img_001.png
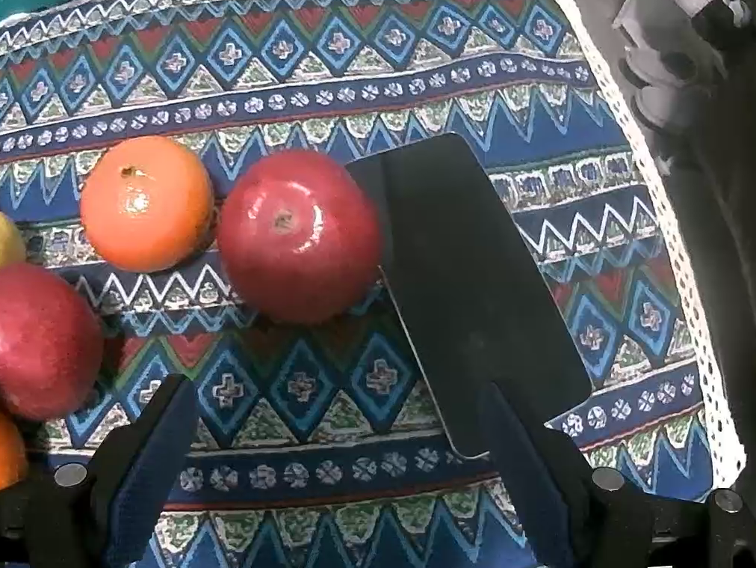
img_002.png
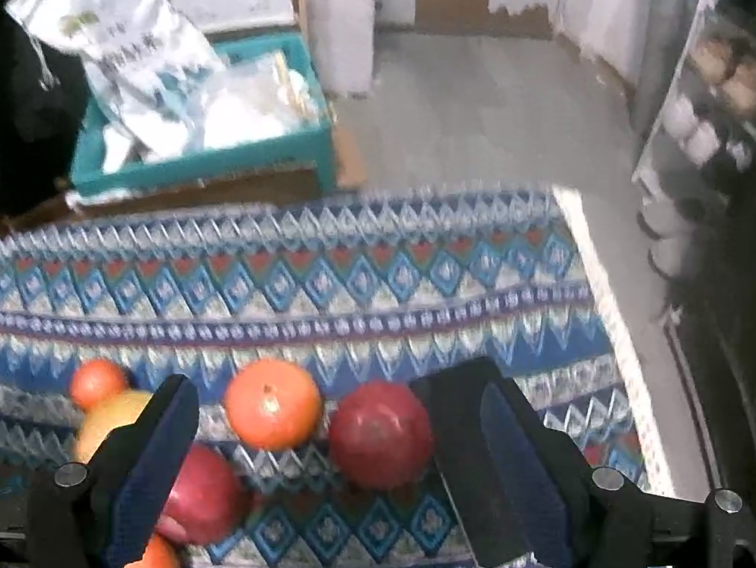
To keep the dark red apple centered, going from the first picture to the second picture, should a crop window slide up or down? down
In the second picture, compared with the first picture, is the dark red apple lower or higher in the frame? lower
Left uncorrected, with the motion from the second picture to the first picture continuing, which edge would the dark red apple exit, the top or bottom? top
